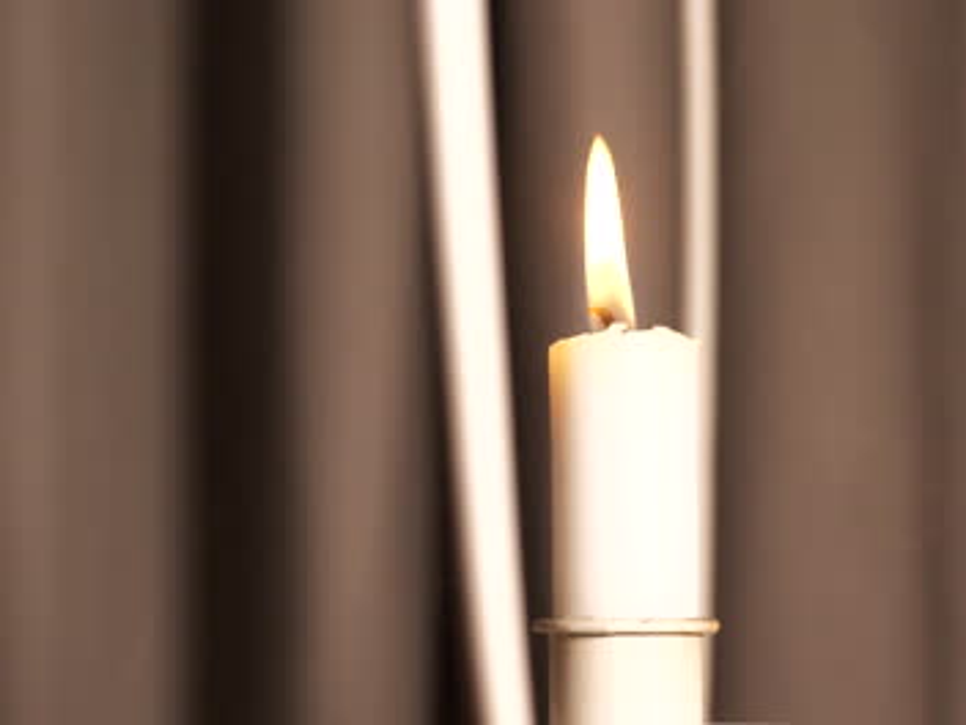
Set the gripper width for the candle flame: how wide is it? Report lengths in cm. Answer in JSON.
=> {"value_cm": 0.6}
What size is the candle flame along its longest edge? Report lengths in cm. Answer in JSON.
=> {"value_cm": 3.0}
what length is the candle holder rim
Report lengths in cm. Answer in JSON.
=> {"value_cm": 2.6}
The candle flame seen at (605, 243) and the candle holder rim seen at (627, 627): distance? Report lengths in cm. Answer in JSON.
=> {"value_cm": 8.1}
